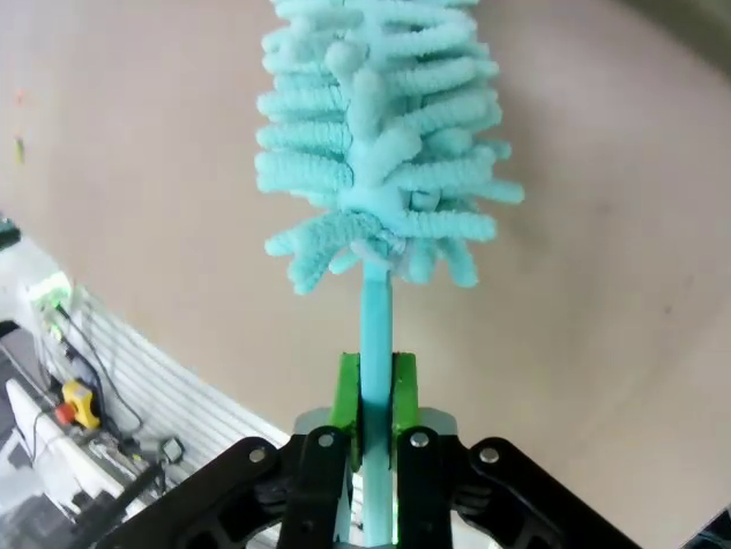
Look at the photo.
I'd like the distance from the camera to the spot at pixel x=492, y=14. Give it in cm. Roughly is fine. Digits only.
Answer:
20
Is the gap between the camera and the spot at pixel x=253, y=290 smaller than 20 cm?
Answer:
Nope
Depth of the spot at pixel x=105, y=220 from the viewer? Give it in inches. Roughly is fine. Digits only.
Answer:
14
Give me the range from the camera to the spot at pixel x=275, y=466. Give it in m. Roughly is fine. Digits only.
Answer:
0.09
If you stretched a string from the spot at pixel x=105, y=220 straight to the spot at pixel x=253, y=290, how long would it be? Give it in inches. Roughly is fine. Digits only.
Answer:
7
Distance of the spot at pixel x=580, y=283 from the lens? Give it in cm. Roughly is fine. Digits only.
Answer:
24
